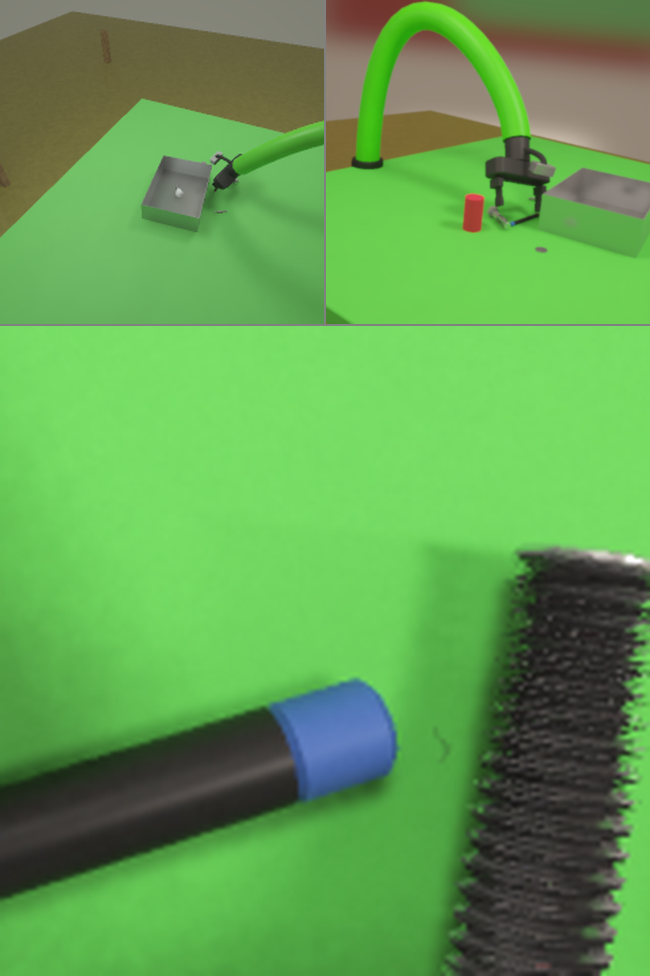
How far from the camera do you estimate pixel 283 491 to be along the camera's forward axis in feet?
0.416

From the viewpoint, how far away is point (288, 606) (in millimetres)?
128

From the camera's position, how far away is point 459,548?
5.31 inches

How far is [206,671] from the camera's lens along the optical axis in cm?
12.5

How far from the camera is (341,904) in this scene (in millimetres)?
133

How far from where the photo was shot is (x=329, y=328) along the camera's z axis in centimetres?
12.7
